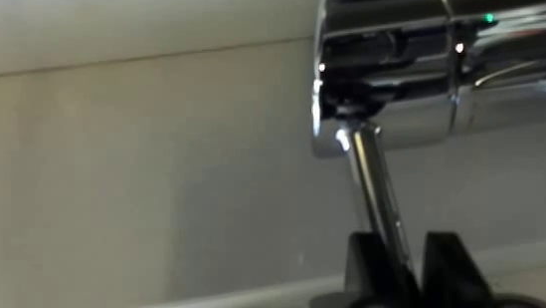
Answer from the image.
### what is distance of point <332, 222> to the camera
Approx. 244 mm

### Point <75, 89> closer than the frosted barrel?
The camera can't see the frosted barrel from here.

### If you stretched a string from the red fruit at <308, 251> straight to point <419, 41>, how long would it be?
This photo doesn't show any red fruit.

